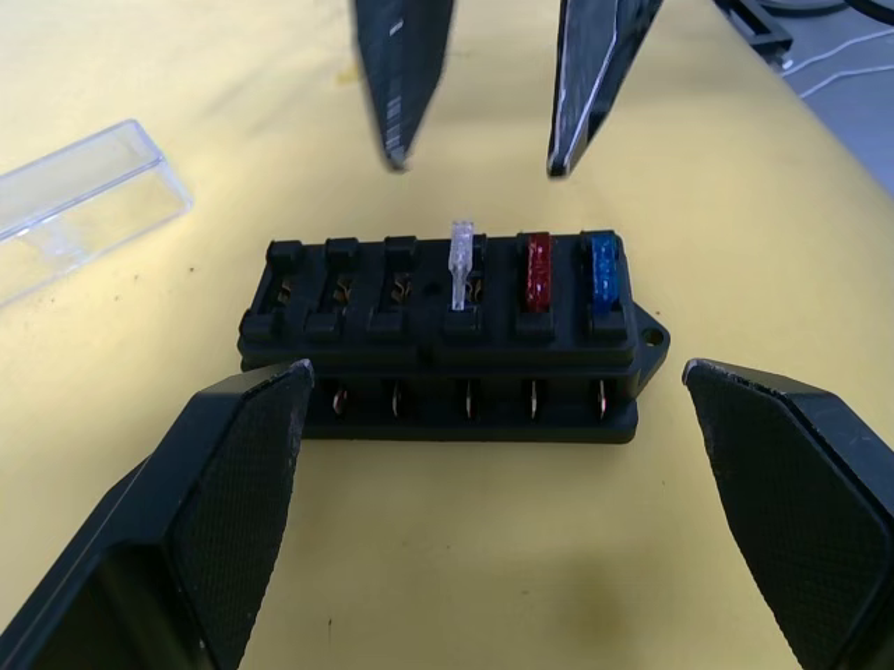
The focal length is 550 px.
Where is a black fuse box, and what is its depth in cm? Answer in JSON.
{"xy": [548, 355], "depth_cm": 12.1}
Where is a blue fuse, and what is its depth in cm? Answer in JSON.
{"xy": [604, 243], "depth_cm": 13.1}
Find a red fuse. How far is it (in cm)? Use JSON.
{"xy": [538, 286], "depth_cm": 12.5}
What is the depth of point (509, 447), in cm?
13.6
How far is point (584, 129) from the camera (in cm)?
8.5
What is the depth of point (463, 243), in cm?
13.5
